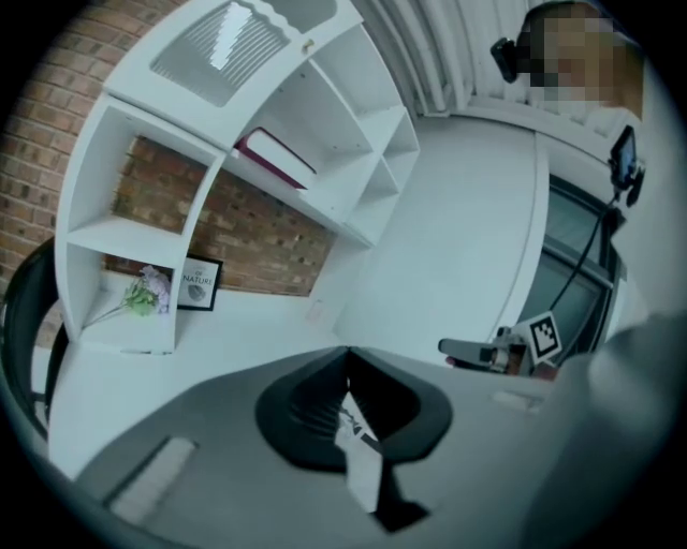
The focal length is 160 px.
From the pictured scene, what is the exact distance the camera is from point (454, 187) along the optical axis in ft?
3.100

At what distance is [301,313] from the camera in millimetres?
898

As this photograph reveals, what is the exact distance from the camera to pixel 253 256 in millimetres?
674

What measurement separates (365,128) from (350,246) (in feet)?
1.934

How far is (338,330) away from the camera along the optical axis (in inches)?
45.25

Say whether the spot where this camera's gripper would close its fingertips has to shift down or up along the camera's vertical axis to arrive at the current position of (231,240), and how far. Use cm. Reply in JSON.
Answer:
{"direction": "up", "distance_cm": 17.0}

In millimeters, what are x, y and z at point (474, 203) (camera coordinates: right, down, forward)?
(841, -437, 860)

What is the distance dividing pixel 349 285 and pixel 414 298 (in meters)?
0.429

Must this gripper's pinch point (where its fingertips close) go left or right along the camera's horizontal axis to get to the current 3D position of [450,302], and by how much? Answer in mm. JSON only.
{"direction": "right", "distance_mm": 592}

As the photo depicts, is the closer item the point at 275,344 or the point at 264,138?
the point at 264,138

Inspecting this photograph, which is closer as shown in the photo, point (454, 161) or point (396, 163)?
point (396, 163)

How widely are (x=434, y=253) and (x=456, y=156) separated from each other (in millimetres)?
844

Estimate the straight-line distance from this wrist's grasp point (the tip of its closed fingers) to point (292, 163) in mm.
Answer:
367

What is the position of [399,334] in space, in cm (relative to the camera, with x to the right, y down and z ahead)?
(32.9, 40.4, 94.4)

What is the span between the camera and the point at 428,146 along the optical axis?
109.0 centimetres

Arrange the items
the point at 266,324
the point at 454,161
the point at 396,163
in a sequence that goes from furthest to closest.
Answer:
the point at 454,161, the point at 396,163, the point at 266,324

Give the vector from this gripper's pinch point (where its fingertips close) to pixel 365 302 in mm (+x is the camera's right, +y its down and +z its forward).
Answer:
(119, 178, 986)

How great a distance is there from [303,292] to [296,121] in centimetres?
89.4

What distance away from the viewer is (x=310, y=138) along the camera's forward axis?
557 millimetres

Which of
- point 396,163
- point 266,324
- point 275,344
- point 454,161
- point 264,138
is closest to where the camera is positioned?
point 264,138

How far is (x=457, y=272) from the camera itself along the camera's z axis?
2.797ft

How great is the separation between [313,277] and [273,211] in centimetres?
49.4

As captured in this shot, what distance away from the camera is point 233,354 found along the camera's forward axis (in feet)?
1.315

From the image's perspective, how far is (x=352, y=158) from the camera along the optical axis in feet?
1.922

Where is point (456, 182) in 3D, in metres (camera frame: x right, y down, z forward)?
(0.776, -0.615, 0.940)

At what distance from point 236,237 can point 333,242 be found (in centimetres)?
57.6
